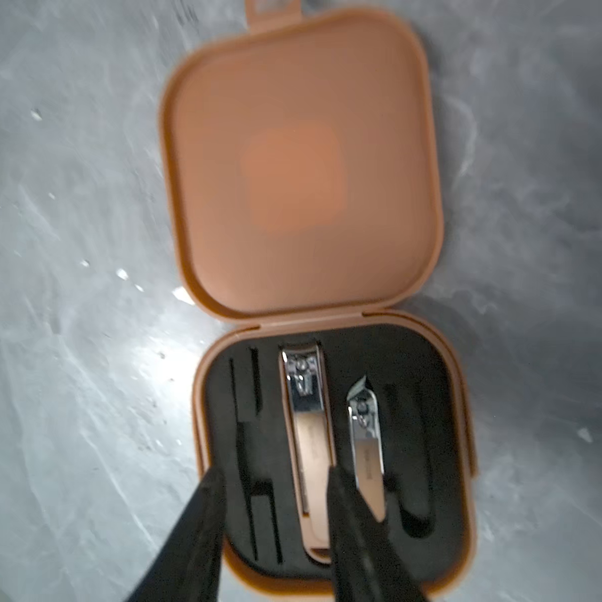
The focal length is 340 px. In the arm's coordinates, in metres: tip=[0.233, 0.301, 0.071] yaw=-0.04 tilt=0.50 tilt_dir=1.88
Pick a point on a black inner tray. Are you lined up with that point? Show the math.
Black inner tray: pixel (386, 352)
Spot straight below the gripper: (281, 428)
Error right in the picture ≈ 0.041 m
Error up in the picture ≈ 0.031 m
Picture right, in the arm's axes = (cos(yaw), sin(yaw)) = (cos(-0.04), sin(-0.04)) = (0.999, -0.040)
Picture up, in the arm's axes = (-sin(yaw), cos(yaw)) = (0.040, 0.999)
Move = error right × picture right + error up × picture up = 0.041 × (0.999, -0.040) + 0.031 × (0.040, 0.999) = (0.042, 0.029) m
New position = tip + move = (0.233, 0.301) + (0.042, 0.029) = (0.275, 0.330) m
Distance to move = √(0.042² + 0.029²) = 0.051 m
Lined up (within 0.02 m)? 0.051 ≥ 0.02, so no
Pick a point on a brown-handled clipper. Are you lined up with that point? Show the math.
Brown-handled clipper: pixel (302, 360)
Spot straight below the gripper: (281, 428)
Error right in the picture ≈ 0.009 m
Error up in the picture ≈ 0.026 m
Picture right, in the arm's axes = (cos(yaw), sin(yaw)) = (cos(-0.04), sin(-0.04)) = (0.999, -0.040)
Picture up, in the arm's axes = (-sin(yaw), cos(yaw)) = (0.040, 0.999)
Move = error right × picture right + error up × picture up = 0.009 × (0.999, -0.040) + 0.026 × (0.040, 0.999) = (0.010, 0.026) m
New position = tip + move = (0.233, 0.301) + (0.010, 0.026) = (0.243, 0.327) m
Distance to move = √(0.010² + 0.026²) = 0.028 m
Lined up (within 0.02 m)? 0.028 ≥ 0.02, so no
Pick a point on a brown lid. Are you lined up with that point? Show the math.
Brown lid: pixel (299, 132)
Spot straight below the gripper: (281, 428)
Error right in the picture ≈ 0.007 m
Error up in the picture ≈ 0.112 m
Picture right, in the arm's axes = (cos(yaw), sin(yaw)) = (cos(-0.04), sin(-0.04)) = (0.999, -0.040)
Picture up, in the arm's axes = (-sin(yaw), cos(yaw)) = (0.040, 0.999)
Move = error right × picture right + error up × picture up = 0.007 × (0.999, -0.040) + 0.112 × (0.040, 0.999) = (0.011, 0.112) m
New position = tip + move = (0.233, 0.301) + (0.011, 0.112) = (0.244, 0.413) m
Distance to move = √(0.011² + 0.112²) = 0.113 m
Lined up (within 0.02 m)? 0.113 ≥ 0.02, so no
